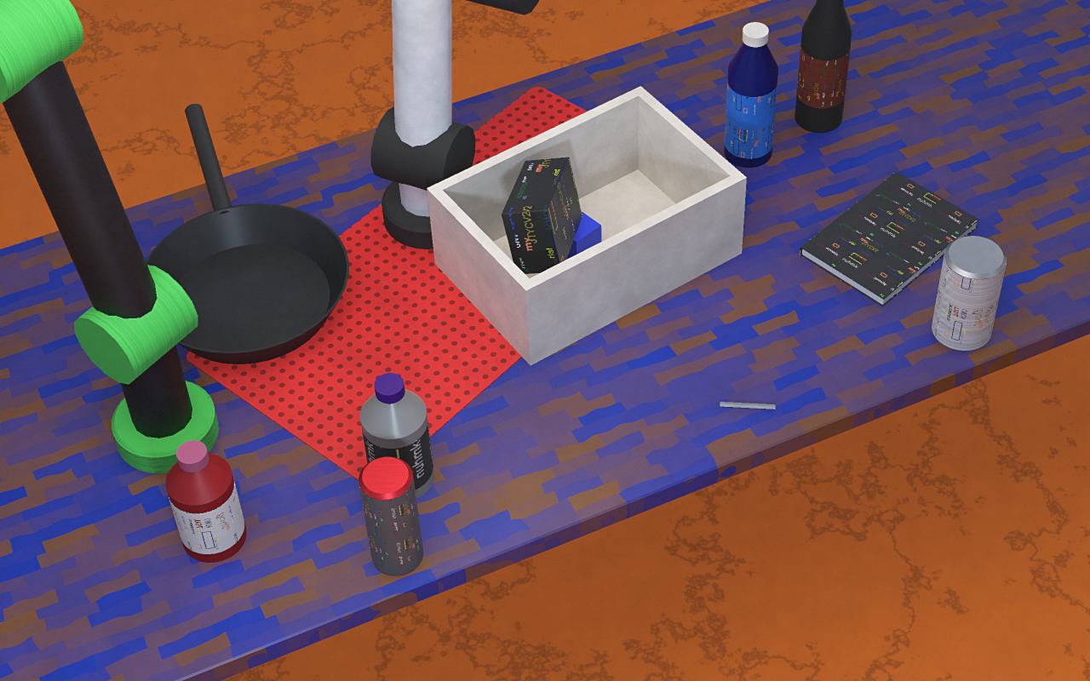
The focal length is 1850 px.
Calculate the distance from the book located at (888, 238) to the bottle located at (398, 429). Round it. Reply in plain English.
It comes to 0.7 m.
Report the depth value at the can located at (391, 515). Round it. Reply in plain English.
About 1.8 m from the camera.
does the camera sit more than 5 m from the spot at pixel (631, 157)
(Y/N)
N
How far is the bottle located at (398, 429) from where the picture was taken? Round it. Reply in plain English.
It's 1.9 m away.
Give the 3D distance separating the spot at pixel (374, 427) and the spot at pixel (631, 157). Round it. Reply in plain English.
Approximately 0.6 m.
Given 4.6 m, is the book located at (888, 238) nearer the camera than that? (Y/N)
Y
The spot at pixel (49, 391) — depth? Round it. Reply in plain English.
About 2.1 m.
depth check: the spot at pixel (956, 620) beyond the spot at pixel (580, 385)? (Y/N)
Y
